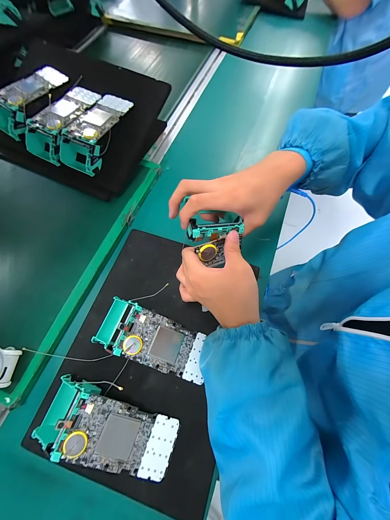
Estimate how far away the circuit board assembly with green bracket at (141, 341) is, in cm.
29.7
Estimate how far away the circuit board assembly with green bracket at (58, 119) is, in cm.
41.1
